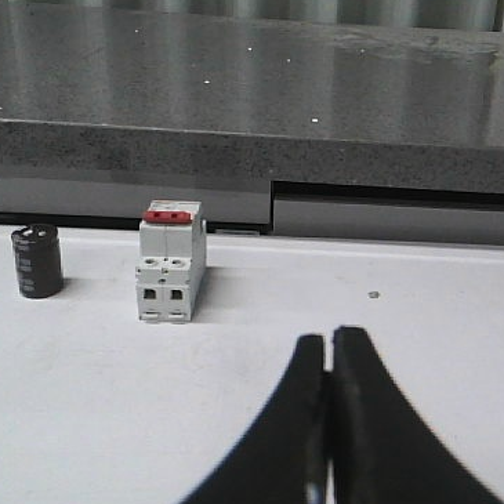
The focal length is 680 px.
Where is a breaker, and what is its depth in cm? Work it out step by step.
Pixel: (170, 263)
Opposite edges: (171, 200), (171, 321)
Size in pixels = 321 - 200 = 121 px
Actual size: about 8.4 cm
Depth = focal length * actual size / size in pixels = 680 * 8.4 / 121 = 47.2 cm
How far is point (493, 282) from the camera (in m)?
0.544
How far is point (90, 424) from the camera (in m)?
0.377
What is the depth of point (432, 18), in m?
1.098
